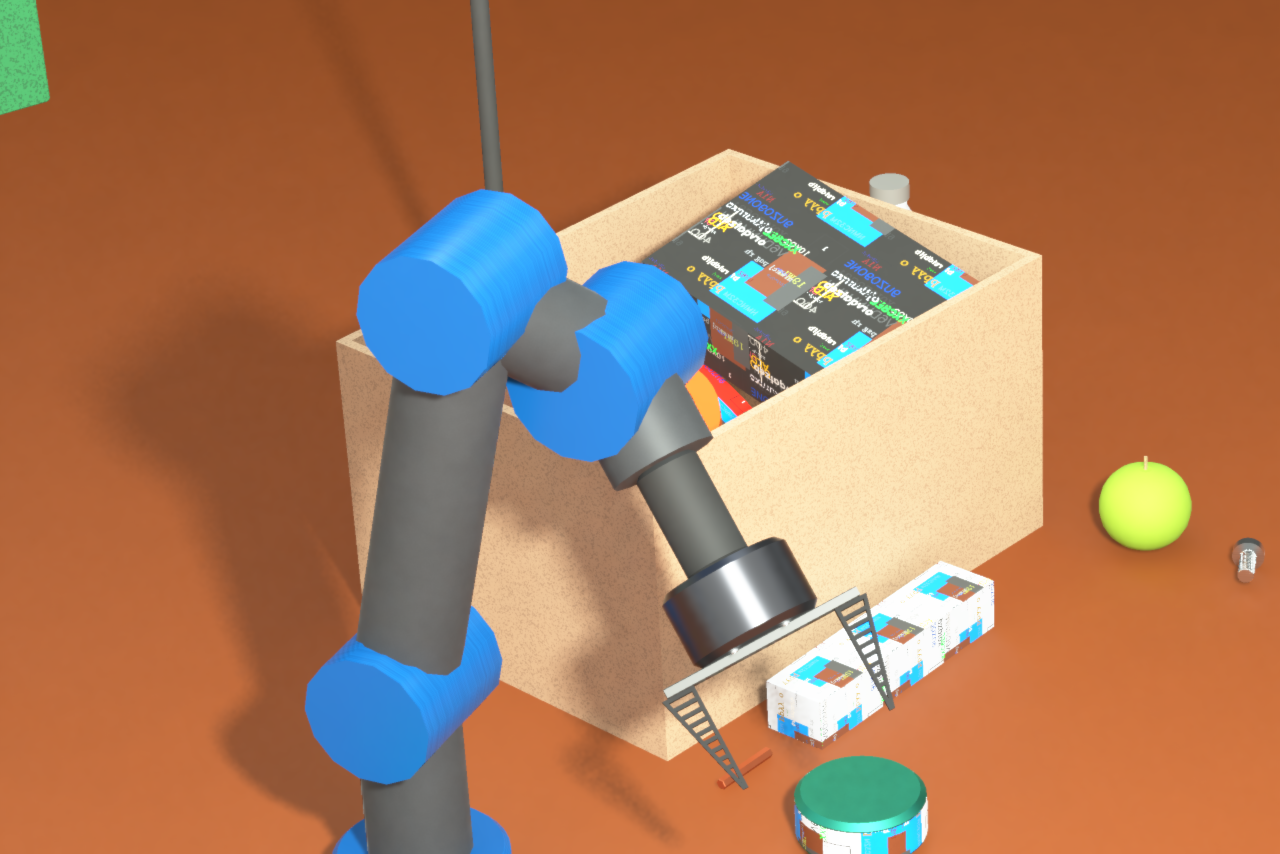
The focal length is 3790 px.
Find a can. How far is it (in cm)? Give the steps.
Position in the image: (861, 807)
Edge pixels: (794, 805), (926, 805)
Size in pixels = 926 − 794 = 132 px
True size ≈ 8.4 cm
Depth = focal length × true size ÷ size in pixels = 3790 × 8.4 ÷ 132 = 241.2 cm
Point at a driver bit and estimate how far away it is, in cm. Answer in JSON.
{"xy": [746, 767], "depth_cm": 250.3}
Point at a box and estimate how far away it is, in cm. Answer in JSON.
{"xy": [908, 647], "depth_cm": 257.3}
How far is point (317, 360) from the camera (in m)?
3.067
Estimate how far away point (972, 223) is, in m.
3.226
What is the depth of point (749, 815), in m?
2.464
